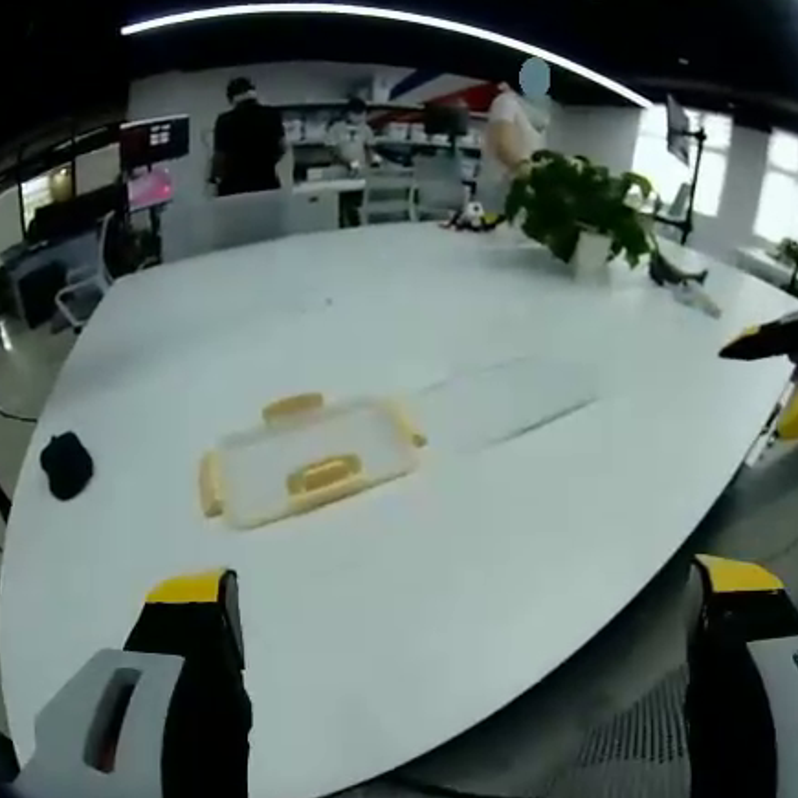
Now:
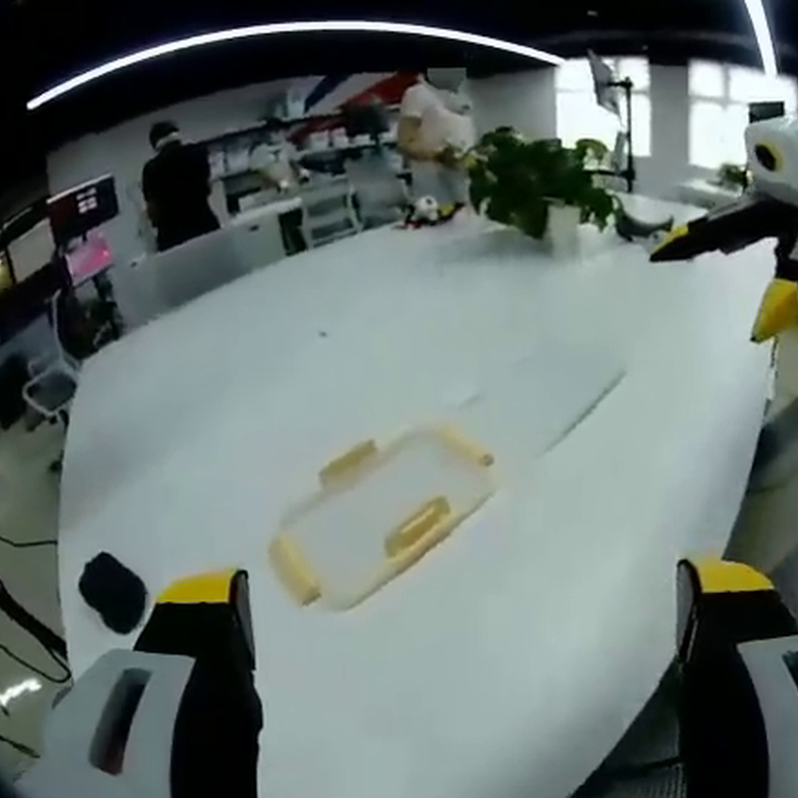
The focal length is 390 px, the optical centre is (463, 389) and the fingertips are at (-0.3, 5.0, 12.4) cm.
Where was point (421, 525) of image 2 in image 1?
[326, 473]
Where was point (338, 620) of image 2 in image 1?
[232, 538]
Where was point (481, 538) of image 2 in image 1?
[383, 506]
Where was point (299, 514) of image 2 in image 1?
[240, 443]
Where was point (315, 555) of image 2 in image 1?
[234, 479]
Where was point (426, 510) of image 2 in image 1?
[333, 461]
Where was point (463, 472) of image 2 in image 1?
[392, 445]
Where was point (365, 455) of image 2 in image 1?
[310, 407]
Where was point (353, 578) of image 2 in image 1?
[254, 505]
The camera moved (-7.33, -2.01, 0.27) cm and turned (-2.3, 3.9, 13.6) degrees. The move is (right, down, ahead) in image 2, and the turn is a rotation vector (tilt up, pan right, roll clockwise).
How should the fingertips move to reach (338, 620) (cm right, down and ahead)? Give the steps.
Match in image 1: (232, 538)
Lens distortion: too large to triangulate
Depth ≈ 23.0 cm
Right of the camera ≈ -8.8 cm
Down from the camera ≈ 16.3 cm
From the fingertips = (right, down, depth) - fingertips = (-8.8, 16.3, 23.0) - (-0.3, 5.0, 12.4) = (-8.5, 11.3, 10.6) cm
Would the fingertips close on that exact spot? no
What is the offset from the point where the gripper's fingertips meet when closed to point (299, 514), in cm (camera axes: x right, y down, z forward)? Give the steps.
Match in image 1: (240, 443)
Lens distortion: too large to triangulate
Depth ≈ 30.6 cm
Right of the camera ≈ -14.2 cm
Down from the camera ≈ 10.9 cm
From the fingertips = (right, down, depth) - fingertips = (-14.2, 10.9, 30.6) - (-0.3, 5.0, 12.4) = (-13.9, 5.9, 18.2) cm
Would the fingertips close on that exact spot? no
